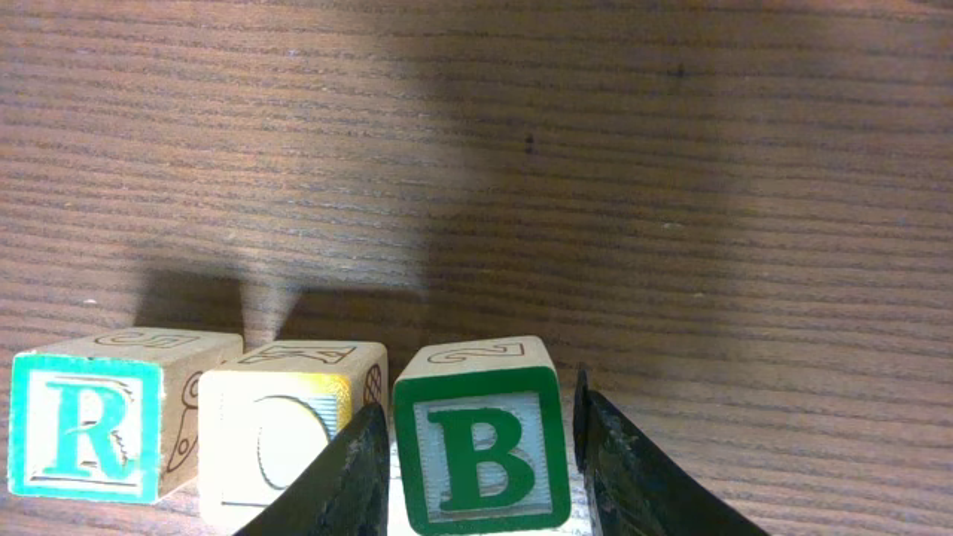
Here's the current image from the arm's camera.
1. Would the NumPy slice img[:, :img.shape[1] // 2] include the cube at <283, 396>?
yes
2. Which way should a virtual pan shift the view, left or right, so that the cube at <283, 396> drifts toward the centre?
left
